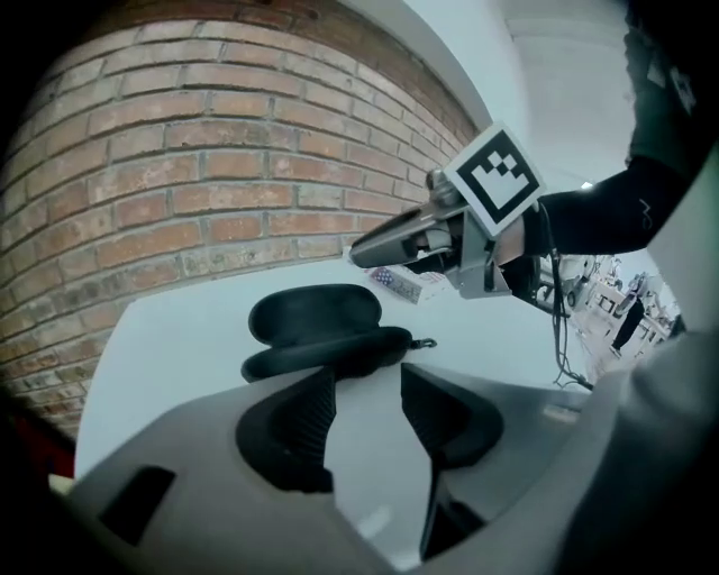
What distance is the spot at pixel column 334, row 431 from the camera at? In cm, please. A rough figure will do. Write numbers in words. Eleven centimetres.
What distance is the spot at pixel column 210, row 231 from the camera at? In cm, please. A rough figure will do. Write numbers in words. Twenty-five centimetres.
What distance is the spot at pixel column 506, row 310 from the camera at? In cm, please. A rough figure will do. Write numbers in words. Thirty-one centimetres.
